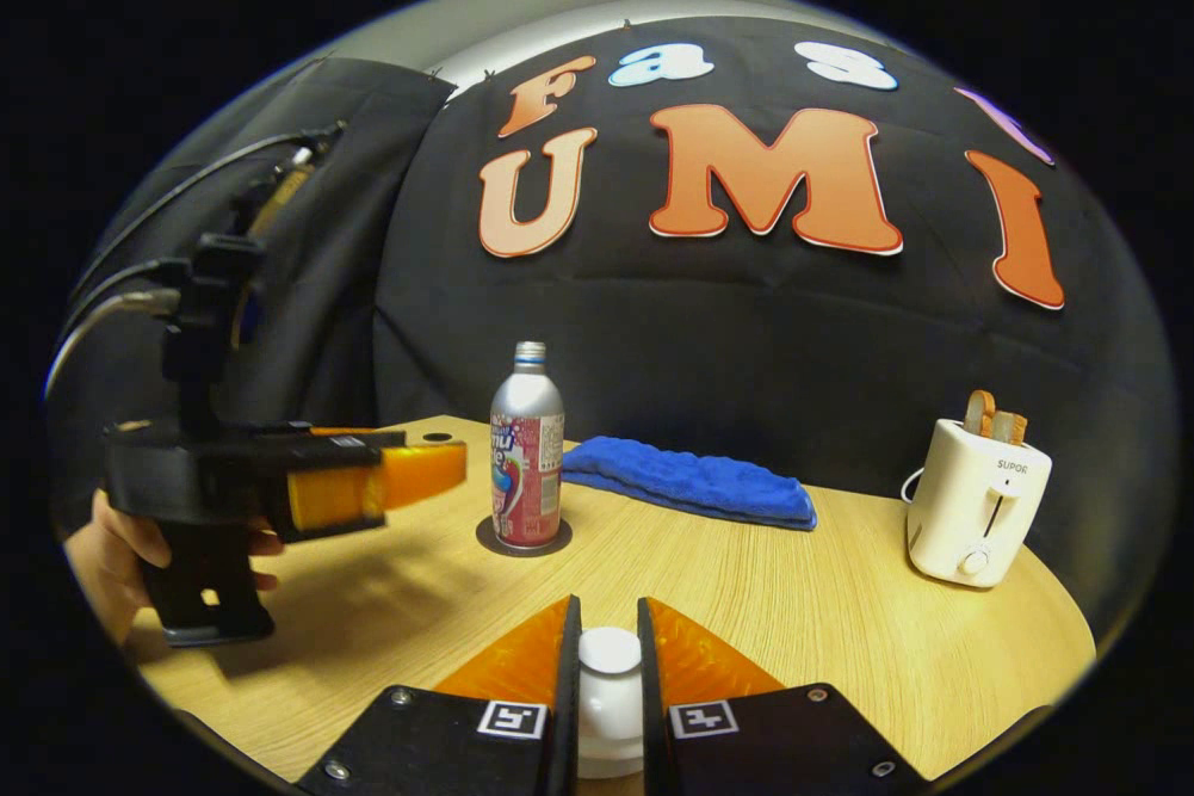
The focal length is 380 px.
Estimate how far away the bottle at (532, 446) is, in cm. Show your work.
True span ≈ 5.8 cm
Endpoints: (490, 446), (562, 446)
Span in the image = 562 − 490 = 72 px
Distance from the camera = focal length × true span / span in the image = 380 × 5.8 / 72 = 30.6 cm
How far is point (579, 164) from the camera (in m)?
0.532
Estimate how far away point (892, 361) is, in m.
0.390
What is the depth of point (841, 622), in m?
0.222
